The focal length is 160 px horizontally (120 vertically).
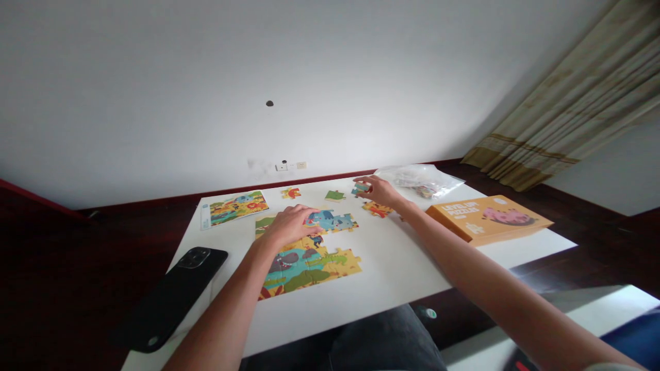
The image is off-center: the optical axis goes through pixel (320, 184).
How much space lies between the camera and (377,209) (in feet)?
1.529

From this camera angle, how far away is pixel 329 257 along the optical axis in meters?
0.348

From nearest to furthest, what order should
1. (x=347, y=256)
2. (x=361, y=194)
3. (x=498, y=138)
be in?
(x=347, y=256), (x=361, y=194), (x=498, y=138)

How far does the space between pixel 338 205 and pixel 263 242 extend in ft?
0.829

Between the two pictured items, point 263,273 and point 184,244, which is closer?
point 263,273

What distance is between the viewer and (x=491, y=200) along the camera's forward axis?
1.412ft

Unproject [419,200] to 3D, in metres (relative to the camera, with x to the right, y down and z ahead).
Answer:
(0.315, 0.068, 0.510)

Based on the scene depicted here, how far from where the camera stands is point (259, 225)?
1.404ft

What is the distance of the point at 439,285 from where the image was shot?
0.302 meters

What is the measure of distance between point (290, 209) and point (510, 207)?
0.565m

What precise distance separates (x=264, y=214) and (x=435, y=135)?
1961mm

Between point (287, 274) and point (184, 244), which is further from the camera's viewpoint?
point (184, 244)

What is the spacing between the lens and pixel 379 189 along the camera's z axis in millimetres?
432

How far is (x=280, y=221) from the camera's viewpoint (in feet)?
1.141

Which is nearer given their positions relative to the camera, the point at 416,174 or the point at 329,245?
the point at 329,245

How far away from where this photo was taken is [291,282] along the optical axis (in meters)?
0.308

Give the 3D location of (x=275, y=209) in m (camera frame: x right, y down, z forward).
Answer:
(-0.137, 0.098, 0.475)

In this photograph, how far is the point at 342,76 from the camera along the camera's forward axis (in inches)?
46.29

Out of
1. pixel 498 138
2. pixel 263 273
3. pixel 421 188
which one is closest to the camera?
pixel 263 273

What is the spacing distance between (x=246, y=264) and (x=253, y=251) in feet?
0.087

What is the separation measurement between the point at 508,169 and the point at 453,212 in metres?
1.968

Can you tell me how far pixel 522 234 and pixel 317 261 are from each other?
0.451m

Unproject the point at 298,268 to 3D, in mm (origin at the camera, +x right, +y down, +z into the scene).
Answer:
(-48, 228, 329)
